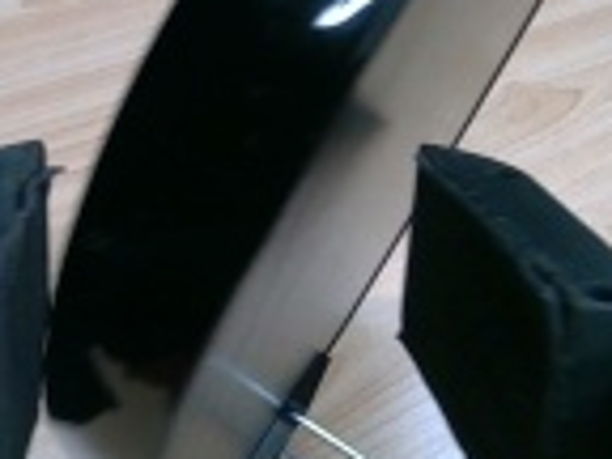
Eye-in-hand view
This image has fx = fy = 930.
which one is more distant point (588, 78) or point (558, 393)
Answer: point (588, 78)
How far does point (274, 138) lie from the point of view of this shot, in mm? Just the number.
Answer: 77
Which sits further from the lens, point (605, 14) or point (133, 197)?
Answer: point (605, 14)
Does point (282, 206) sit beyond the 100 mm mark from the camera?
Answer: Nope.
